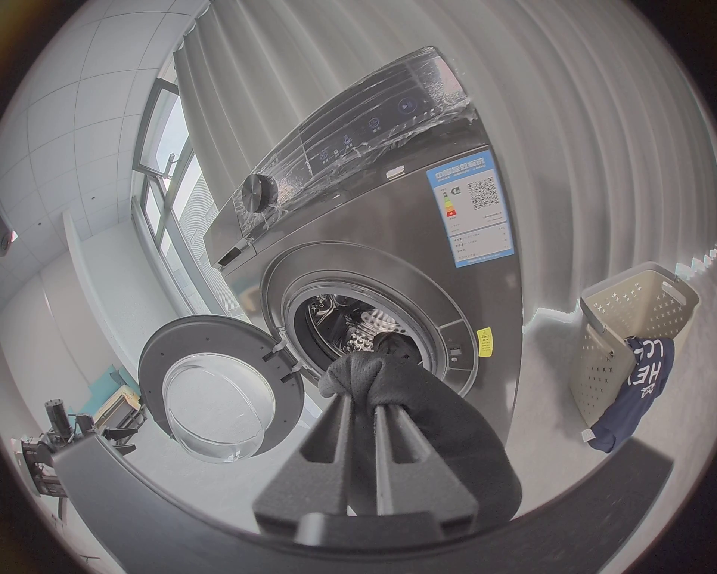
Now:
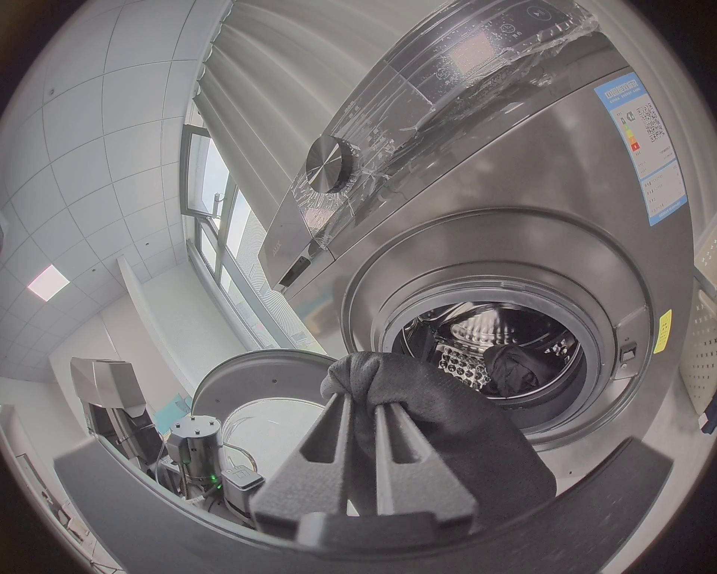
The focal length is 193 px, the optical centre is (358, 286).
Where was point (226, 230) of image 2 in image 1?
[174, 191]
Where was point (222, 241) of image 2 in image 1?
[168, 203]
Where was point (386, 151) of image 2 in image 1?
[288, 195]
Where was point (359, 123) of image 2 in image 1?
[277, 171]
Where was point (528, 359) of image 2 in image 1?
[405, 345]
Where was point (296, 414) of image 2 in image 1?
[226, 367]
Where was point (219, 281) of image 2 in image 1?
[159, 245]
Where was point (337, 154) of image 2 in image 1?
[259, 190]
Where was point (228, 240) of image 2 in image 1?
[174, 202]
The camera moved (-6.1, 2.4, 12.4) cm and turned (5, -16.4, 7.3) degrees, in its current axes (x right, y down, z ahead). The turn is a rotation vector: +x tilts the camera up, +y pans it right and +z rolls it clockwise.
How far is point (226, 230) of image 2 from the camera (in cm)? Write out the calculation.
Match in image 1: (174, 191)
Lens distortion: too large to triangulate
Estimated depth ≈ 205.5 cm
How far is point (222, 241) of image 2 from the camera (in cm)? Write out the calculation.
Match in image 1: (168, 203)
Lens distortion: too large to triangulate
Estimated depth ≈ 225.2 cm
